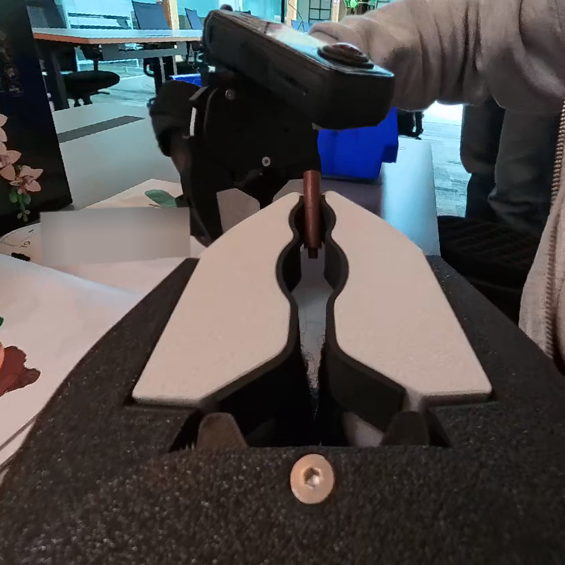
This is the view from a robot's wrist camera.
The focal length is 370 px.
- How far do you reckon the upright brown rod located at column 311, row 213 is from point column 450, row 399? [m]
- 0.071m
- How far do you reckon point column 390, row 295 is from point column 271, row 24? [m]
- 0.158m
- How far do you reckon point column 484, row 203 is from point column 167, row 159? [m]
- 0.626m
